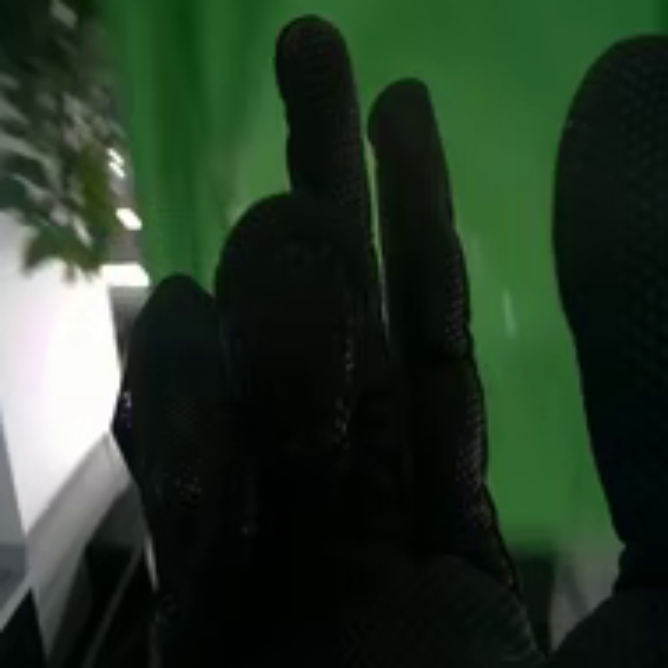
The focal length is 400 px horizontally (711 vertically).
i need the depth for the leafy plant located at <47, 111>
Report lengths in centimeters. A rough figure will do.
Approx. 238 cm.
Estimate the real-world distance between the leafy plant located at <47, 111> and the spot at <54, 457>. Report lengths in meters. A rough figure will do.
Approx. 1.33 m.
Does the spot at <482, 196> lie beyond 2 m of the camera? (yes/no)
No.
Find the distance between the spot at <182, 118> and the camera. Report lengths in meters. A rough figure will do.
Approx. 1.30 m.
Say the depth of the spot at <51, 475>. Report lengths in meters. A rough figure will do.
Approx. 2.77 m.
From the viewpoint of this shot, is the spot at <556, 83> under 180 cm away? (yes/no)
Yes.
